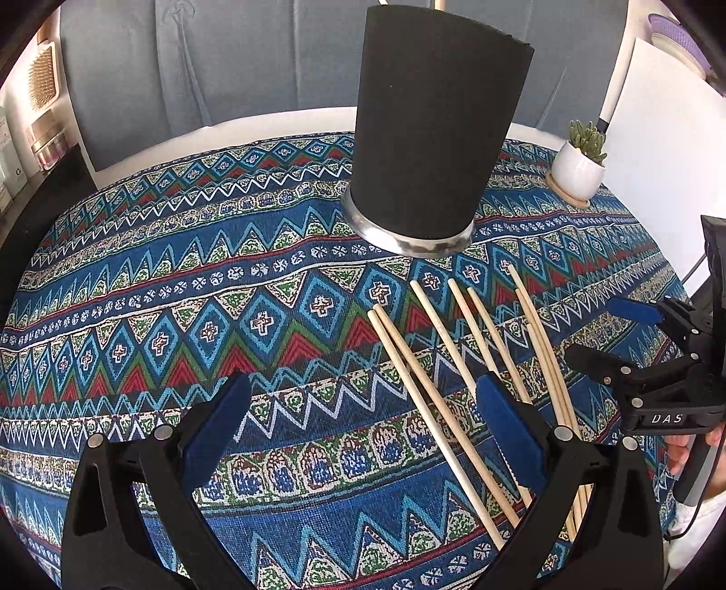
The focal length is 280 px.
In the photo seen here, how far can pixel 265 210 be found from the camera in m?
0.22

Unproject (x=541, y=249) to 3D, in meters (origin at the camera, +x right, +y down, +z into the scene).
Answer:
(0.172, -0.045, 0.227)

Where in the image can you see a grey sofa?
[204, 68]

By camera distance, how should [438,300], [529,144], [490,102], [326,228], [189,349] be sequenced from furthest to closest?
[529,144], [326,228], [438,300], [189,349], [490,102]

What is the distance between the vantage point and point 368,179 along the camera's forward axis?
0.18 metres

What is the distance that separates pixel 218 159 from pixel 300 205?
5.92 inches

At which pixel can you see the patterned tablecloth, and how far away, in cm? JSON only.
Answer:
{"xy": [182, 282], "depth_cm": 17.0}

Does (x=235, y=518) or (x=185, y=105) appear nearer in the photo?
(x=235, y=518)

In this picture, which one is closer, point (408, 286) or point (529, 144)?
point (408, 286)

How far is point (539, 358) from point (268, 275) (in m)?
0.19

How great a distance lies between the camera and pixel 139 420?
0.11m

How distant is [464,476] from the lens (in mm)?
114

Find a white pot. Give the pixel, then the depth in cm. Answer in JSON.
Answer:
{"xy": [579, 170], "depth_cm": 26.2}

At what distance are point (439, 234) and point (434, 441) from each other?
140 millimetres

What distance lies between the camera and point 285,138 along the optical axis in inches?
11.72

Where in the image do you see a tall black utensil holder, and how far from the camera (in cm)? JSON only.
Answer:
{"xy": [431, 136], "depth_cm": 13.5}

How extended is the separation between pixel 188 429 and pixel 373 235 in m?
0.17

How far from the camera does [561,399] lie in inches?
5.49

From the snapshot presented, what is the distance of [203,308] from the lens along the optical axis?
0.16 meters

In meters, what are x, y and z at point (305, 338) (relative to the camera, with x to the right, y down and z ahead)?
(-0.032, 0.024, 0.156)

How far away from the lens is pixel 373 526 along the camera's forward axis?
9.9 cm
